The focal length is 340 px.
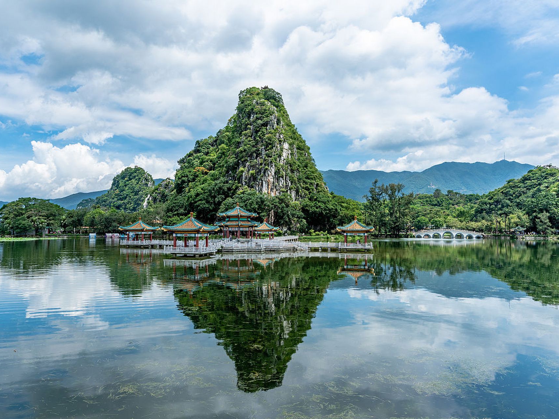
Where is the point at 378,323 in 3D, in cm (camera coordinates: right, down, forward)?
(355, 409, 1242)

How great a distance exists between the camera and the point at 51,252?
3908 centimetres

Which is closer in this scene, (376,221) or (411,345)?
(411,345)

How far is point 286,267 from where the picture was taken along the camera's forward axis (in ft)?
91.2

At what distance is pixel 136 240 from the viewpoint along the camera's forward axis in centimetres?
5102

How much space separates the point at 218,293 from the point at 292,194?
5038 centimetres

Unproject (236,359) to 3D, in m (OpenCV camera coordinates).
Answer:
(-1.13, 3.95, 8.95)

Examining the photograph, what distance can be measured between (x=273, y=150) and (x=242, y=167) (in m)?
7.23

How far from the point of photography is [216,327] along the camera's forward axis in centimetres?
1160

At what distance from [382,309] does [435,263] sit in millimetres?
19923

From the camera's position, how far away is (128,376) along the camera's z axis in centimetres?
775

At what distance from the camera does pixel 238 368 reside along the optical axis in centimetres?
844

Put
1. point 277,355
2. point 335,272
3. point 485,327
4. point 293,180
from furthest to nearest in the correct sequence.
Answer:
point 293,180 > point 335,272 > point 485,327 > point 277,355

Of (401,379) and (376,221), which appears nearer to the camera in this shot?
(401,379)

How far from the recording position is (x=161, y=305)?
567 inches

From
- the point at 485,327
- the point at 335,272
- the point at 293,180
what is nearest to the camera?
the point at 485,327

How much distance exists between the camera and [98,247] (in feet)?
158

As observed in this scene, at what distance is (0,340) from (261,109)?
2822 inches

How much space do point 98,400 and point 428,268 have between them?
86.1 feet

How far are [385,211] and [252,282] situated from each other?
63.6 metres

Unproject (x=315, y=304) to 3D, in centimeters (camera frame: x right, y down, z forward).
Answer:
(157, 420, 1515)

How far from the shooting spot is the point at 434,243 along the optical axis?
7118 cm

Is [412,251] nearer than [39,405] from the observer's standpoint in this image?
No
